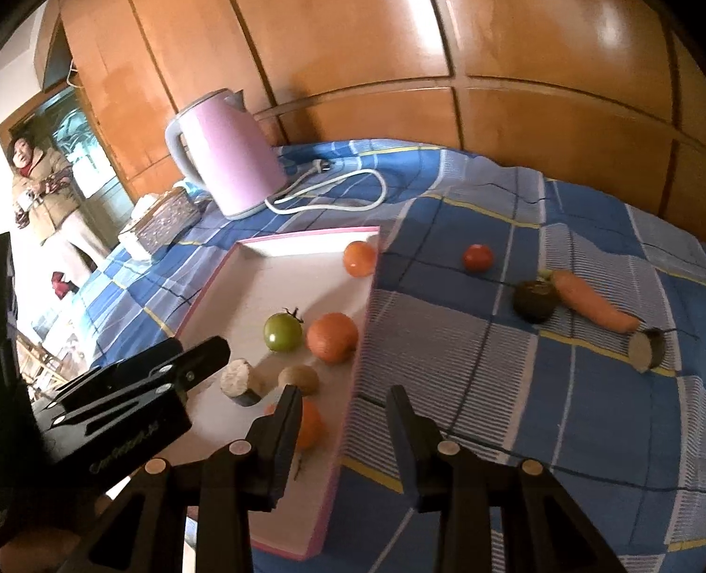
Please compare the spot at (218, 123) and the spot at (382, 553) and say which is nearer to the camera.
That would be the spot at (382, 553).
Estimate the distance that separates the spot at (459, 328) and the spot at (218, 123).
approx 461 mm
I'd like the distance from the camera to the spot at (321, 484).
About 152 mm.
